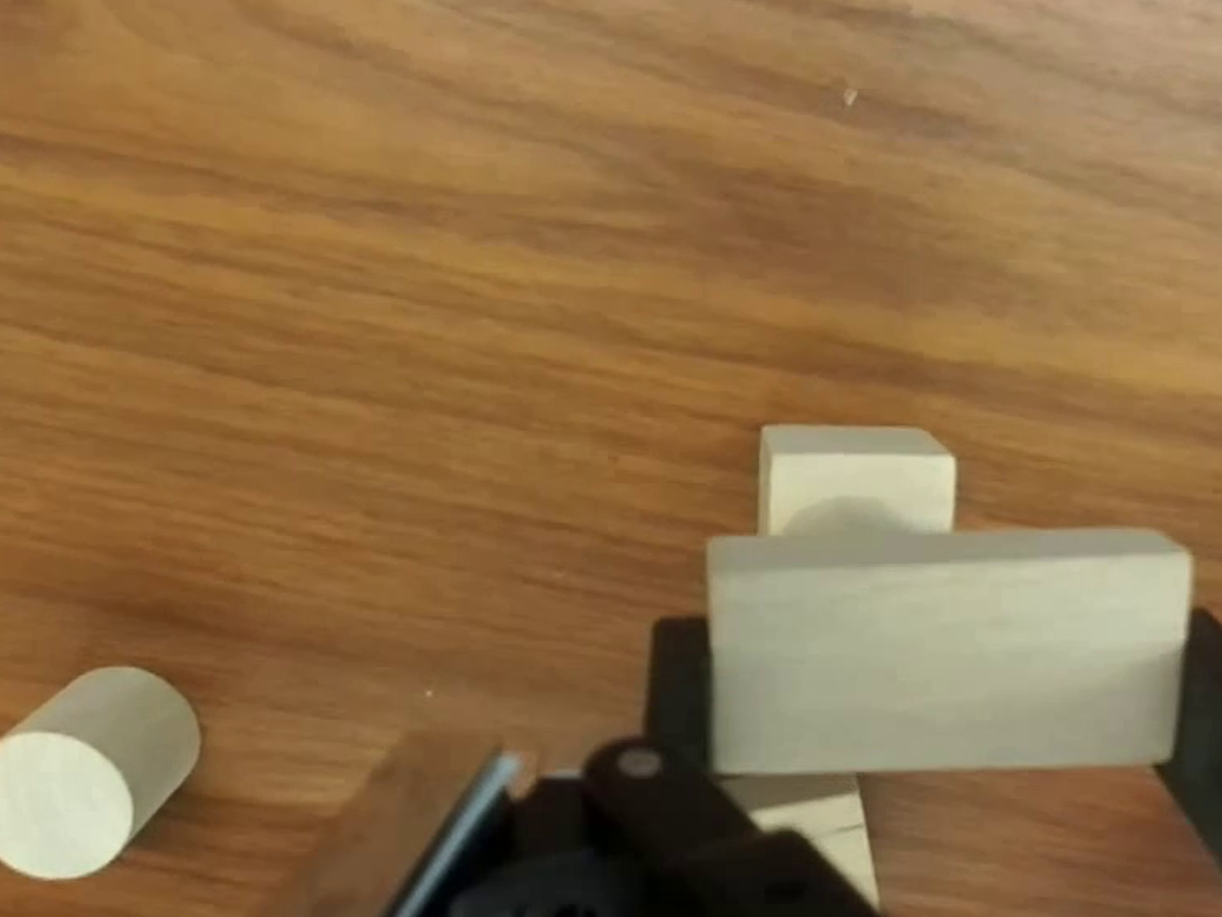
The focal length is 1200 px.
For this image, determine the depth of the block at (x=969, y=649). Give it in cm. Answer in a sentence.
I'd say 15.1 centimeters.
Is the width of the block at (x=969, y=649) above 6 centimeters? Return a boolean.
false
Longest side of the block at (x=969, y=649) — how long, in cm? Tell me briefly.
Maybe 5.9 centimeters.
